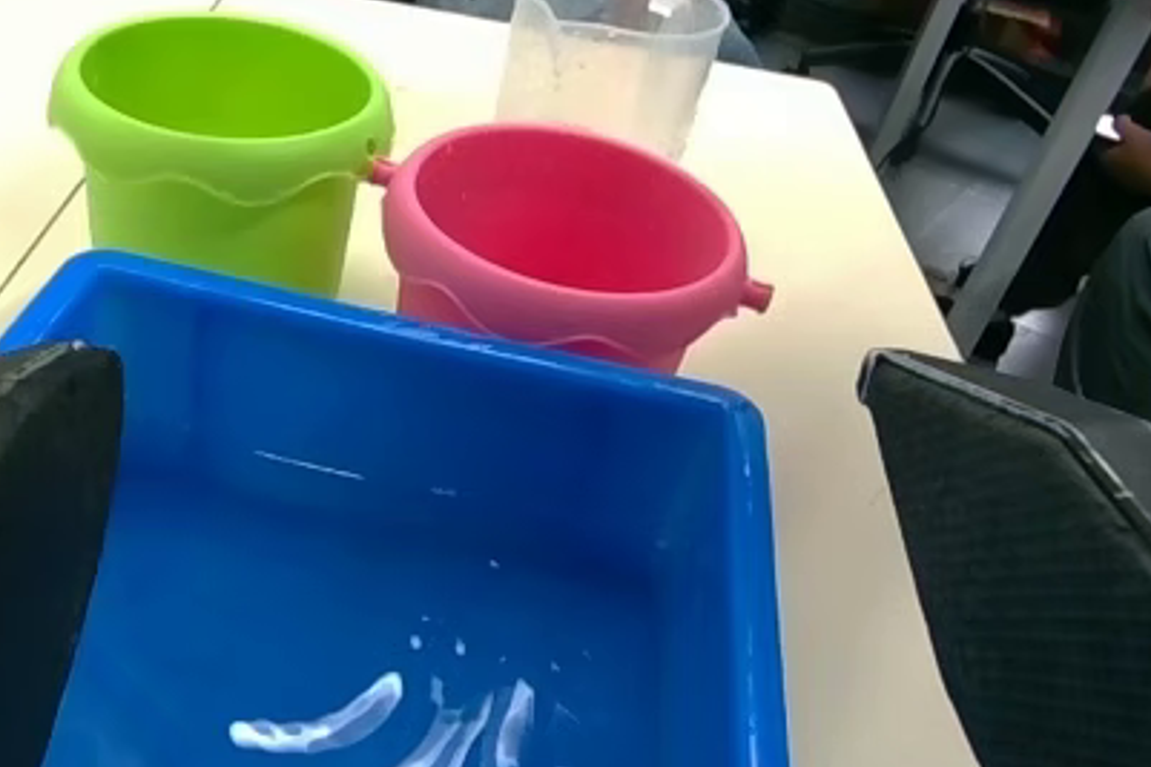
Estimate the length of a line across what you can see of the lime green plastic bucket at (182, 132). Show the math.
Physical size ≈ 9.8 cm
Edges: (53, 104), (364, 173)
Apparent size = √((364 - 53)² + (173 - 104)²) = 319 px
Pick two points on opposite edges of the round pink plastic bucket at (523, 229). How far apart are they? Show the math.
Physical size ≈ 10.7 cm
Edges: (388, 200), (750, 279)
Apparent size = √((750 - 388)² + (279 - 200)²) = 371 px
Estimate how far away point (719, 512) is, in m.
0.274
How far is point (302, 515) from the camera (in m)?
0.328
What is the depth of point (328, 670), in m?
0.285
